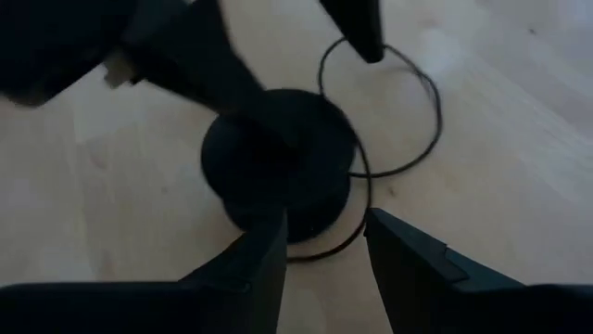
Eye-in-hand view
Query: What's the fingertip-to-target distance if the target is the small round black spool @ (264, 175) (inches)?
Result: 1.3 inches
